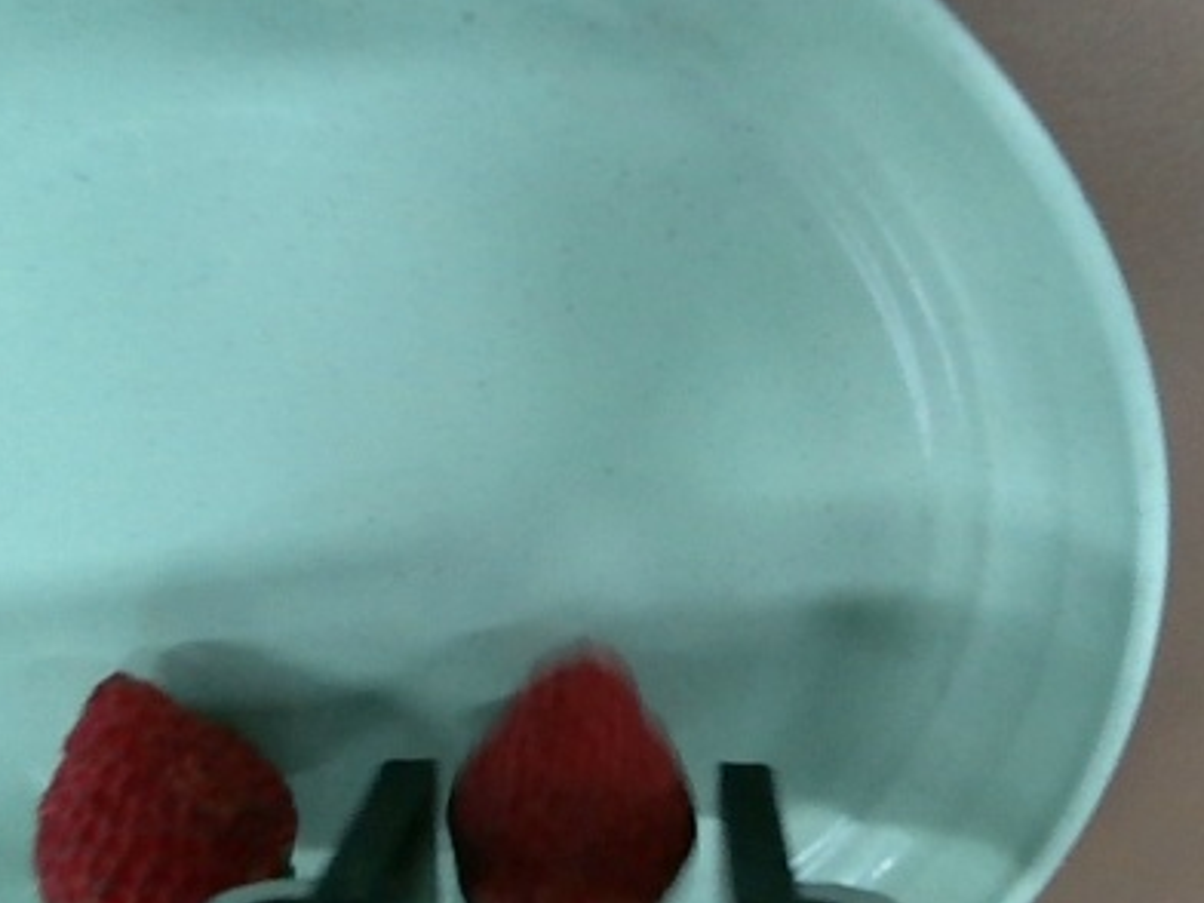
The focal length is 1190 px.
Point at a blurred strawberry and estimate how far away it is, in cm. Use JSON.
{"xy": [566, 821], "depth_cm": 13.8}
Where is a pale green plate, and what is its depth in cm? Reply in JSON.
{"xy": [428, 185], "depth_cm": 12.9}
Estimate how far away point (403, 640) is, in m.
0.156
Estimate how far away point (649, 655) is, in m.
0.158
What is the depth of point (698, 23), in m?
0.117
